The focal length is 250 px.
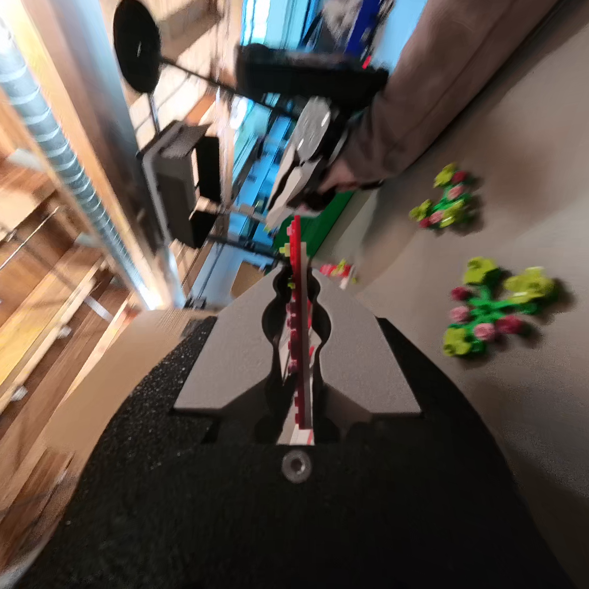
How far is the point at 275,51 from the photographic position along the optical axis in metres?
0.185

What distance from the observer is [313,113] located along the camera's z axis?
0.797 feet

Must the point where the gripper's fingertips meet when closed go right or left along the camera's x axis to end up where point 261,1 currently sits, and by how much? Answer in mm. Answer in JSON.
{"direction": "left", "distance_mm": 614}

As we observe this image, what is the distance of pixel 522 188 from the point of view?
0.386 feet

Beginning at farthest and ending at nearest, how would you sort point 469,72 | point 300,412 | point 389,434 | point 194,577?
point 469,72 > point 300,412 > point 389,434 > point 194,577

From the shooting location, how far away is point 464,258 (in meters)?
0.139

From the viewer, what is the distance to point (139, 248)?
3868 millimetres

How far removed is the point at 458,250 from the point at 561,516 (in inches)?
4.64

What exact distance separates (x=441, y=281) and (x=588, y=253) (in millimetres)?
66

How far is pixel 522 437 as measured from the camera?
86mm

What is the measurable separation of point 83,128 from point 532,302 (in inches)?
131.28

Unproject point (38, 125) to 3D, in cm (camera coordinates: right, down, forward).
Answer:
(-174.4, -115.1, 168.1)

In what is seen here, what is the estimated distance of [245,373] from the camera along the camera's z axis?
73 mm

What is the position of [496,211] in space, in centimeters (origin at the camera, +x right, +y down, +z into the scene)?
(10.5, -4.3, 12.8)

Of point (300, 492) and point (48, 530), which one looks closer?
point (300, 492)

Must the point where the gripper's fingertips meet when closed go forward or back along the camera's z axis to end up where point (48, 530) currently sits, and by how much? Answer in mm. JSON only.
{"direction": "forward", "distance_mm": 4205}

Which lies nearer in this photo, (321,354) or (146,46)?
(321,354)

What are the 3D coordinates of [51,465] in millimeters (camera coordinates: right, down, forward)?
(-4080, 2877, 4158)

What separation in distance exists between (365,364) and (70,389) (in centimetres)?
508.2

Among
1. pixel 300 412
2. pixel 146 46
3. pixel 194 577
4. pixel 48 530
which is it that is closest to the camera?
pixel 194 577

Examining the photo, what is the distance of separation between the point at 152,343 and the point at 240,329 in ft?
1.883

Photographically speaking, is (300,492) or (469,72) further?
(469,72)

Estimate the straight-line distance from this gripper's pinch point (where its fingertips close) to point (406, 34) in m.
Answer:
0.594

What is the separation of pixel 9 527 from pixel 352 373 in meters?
6.639

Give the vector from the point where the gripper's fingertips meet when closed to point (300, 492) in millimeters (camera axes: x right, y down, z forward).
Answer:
(1, 52, -106)

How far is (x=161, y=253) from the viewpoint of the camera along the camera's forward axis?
397.6cm

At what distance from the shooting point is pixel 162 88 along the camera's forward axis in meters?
4.044
